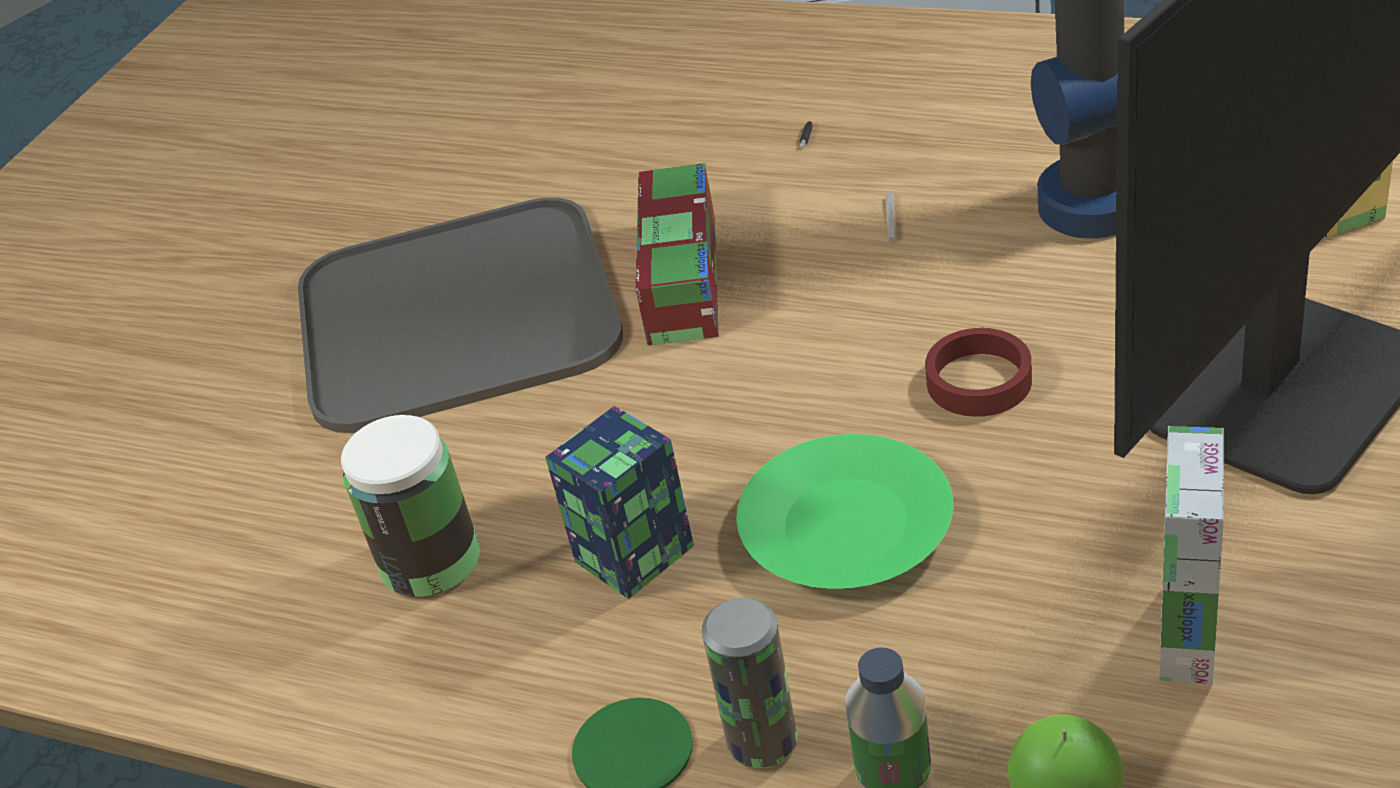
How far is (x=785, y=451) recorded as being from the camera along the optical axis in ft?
4.901

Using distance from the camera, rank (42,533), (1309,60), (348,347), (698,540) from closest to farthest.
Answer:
1. (1309,60)
2. (698,540)
3. (42,533)
4. (348,347)

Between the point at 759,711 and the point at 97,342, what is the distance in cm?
92.5

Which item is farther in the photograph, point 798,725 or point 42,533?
point 42,533

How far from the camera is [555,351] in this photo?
65.88 inches

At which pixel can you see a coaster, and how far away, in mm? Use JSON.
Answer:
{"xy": [632, 745], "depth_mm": 1301}

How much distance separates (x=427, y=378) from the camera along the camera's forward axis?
1.671 m

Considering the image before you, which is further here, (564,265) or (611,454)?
(564,265)

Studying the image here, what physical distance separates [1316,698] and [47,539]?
3.582 feet

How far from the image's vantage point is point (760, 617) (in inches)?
47.39

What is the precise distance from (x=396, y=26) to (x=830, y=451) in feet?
3.396

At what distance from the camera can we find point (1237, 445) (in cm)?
143.3

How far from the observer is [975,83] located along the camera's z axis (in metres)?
1.927

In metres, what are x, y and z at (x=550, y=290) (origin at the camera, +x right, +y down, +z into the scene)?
(-0.150, -0.104, 1.749)

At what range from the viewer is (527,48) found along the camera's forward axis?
2.138 metres

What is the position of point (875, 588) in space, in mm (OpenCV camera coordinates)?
(140, 155, 1388)

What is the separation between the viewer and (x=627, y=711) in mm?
1326

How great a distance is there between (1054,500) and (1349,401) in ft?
0.868

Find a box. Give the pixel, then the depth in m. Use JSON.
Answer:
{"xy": [676, 255], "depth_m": 1.649}
